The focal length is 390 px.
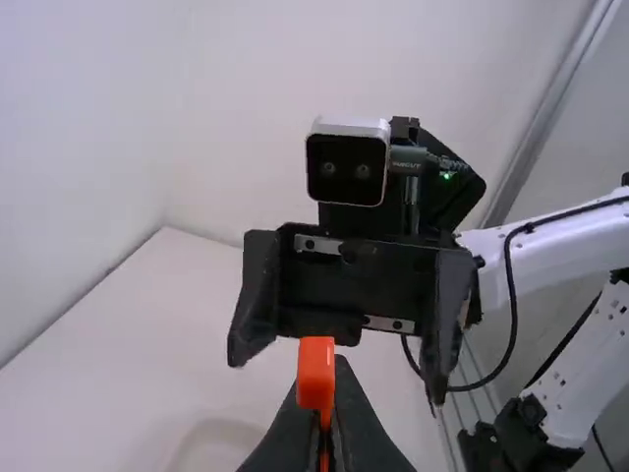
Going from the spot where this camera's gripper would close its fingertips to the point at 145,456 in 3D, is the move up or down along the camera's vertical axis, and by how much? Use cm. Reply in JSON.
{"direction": "down", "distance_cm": 23.8}

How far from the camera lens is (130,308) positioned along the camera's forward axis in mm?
699

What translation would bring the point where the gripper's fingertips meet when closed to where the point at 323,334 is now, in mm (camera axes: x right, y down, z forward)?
(0, 23, 137)

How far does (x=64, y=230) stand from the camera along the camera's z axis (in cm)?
61.3

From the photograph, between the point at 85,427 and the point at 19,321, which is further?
the point at 19,321

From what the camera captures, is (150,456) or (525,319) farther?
(525,319)

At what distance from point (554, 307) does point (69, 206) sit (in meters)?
1.141

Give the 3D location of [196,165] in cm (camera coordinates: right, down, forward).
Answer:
(-31.1, -18.1, 93.8)

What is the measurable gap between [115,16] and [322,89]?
0.411 metres

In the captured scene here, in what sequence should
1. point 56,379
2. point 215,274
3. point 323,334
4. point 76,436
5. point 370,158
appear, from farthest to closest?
1. point 215,274
2. point 56,379
3. point 76,436
4. point 323,334
5. point 370,158

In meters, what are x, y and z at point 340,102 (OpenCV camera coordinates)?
(0.039, -0.306, 0.856)

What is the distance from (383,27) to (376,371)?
69.6cm

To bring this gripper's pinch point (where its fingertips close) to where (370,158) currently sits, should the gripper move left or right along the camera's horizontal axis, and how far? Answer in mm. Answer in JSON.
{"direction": "right", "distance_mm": 23}

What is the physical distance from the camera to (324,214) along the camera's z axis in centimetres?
23.3

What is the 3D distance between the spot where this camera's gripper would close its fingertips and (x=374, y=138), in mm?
126

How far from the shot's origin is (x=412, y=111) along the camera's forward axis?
0.854 m

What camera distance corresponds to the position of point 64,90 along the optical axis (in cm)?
53.3

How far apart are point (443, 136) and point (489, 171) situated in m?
0.142

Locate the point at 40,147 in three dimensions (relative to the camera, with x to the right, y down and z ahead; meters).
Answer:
(-0.384, -0.125, 0.516)

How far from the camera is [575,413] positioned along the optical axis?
16.70 inches

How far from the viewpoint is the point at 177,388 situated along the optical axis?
0.576 meters

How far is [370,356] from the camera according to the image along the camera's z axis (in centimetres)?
77.5

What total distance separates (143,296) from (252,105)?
47.2 cm

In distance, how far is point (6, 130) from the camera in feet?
1.499

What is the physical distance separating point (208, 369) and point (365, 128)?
55.4cm

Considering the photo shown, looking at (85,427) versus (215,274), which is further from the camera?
(215,274)

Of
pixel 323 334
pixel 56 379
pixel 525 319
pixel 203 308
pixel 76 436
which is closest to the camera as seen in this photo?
pixel 323 334
